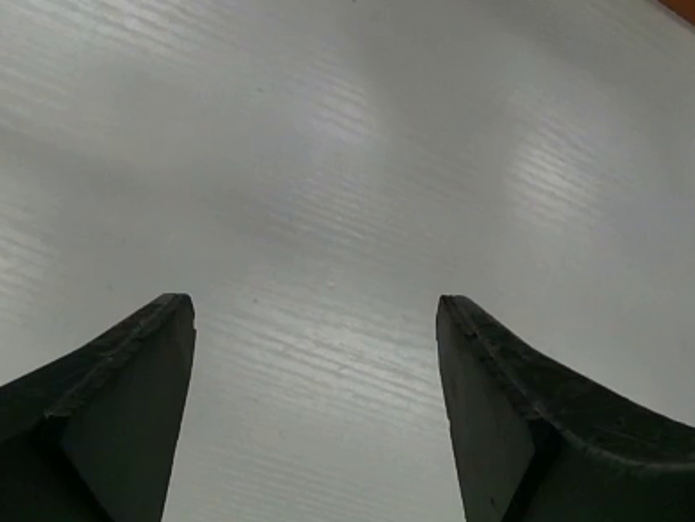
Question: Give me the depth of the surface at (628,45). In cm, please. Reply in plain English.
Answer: The surface at (628,45) sits 29.7 centimeters from the camera.

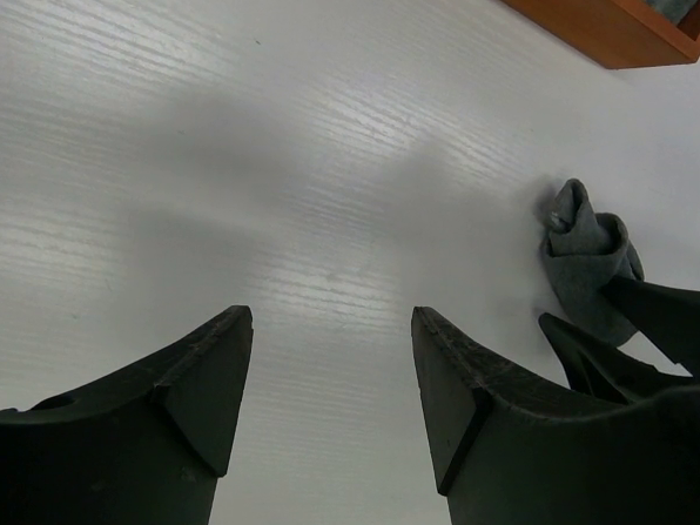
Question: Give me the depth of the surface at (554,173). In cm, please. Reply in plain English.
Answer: The surface at (554,173) sits 25.7 centimeters from the camera.

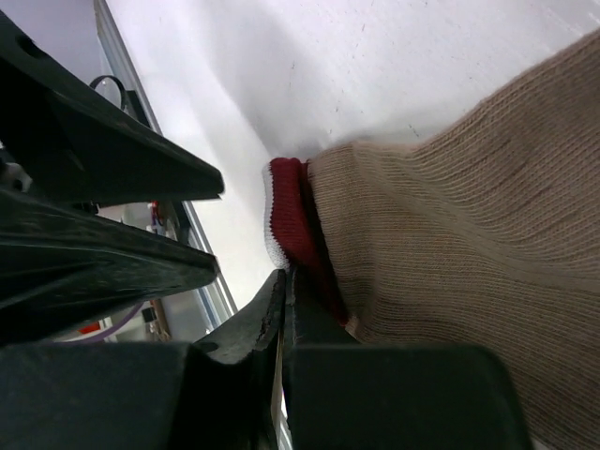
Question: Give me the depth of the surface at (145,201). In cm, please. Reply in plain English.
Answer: The surface at (145,201) sits 16.6 centimeters from the camera.

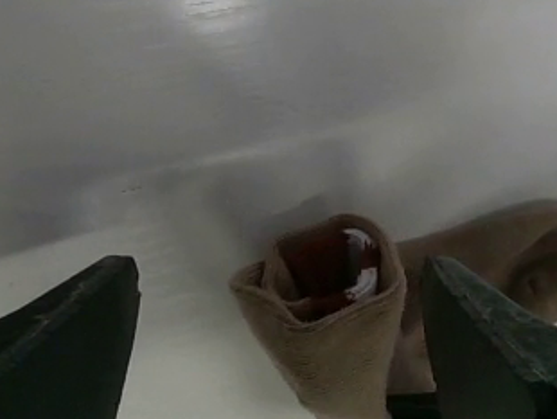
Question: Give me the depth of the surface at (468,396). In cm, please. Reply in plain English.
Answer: The surface at (468,396) sits 11.0 centimeters from the camera.

